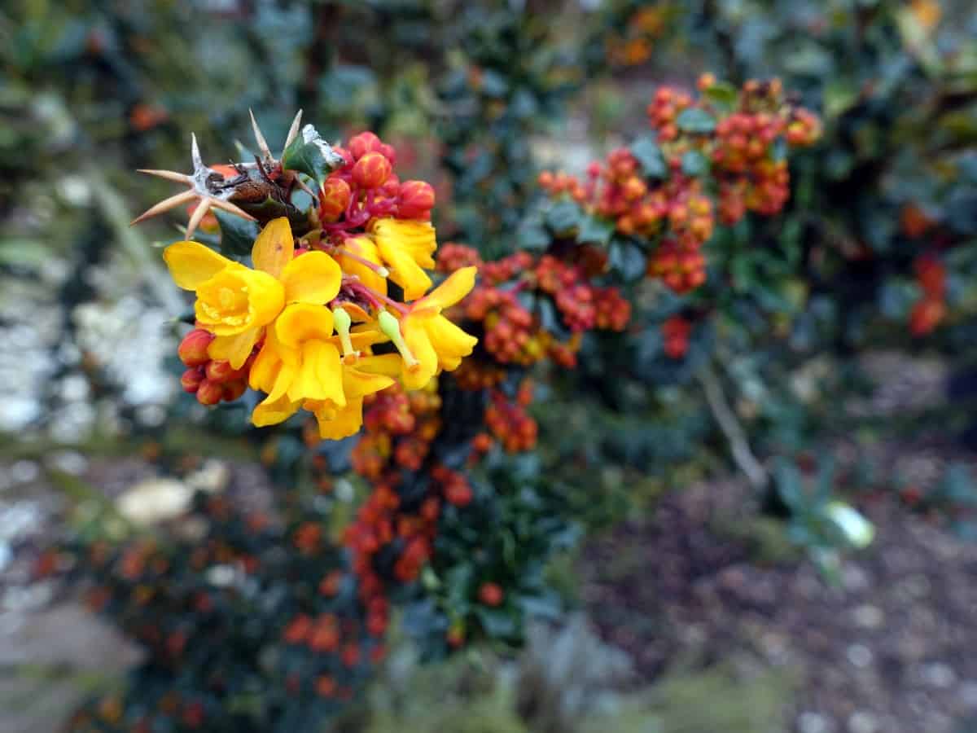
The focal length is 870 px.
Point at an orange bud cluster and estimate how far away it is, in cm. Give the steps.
Location: (683, 184)
Edge pixels: (583, 307), (806, 109)
Span in pixels = √((806 - 583)² + (307 - 109)²) = 298 px
Actual span ≈ 6.0 cm
Depth = focal length · actual span / span in pixels = 870 · 6.0 / 298 = 17.5 cm
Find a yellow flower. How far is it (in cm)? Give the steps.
Location: (249, 287)
Edge pixels: (196, 299), (339, 268)
Span in pixels = √((339 - 196)² + (299 - 268)²) = 146 px
Actual span ≈ 2.0 cm
Depth = focal length · actual span / span in pixels = 870 · 2.0 / 146 = 11.9 cm
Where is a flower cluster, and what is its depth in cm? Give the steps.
Location: (324, 299)
Edge pixels: (186, 390), (433, 229)
Span in pixels = √((433 - 186)² + (390 - 229)²) = 295 px
Actual span ≈ 4.1 cm
Depth = focal length · actual span / span in pixels = 870 · 4.1 / 295 = 12.1 cm
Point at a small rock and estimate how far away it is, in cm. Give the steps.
Location: (155, 500)
Edge pixels: (117, 508), (192, 493)
Span in pixels = √((192 - 117)² + (508 - 493)²) = 76 px
Actual span ≈ 5.9 cm
Depth = focal length · actual span / span in pixels = 870 · 5.9 / 76 = 67.5 cm
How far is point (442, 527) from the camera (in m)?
0.185
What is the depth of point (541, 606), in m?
0.197
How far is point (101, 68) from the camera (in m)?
0.361
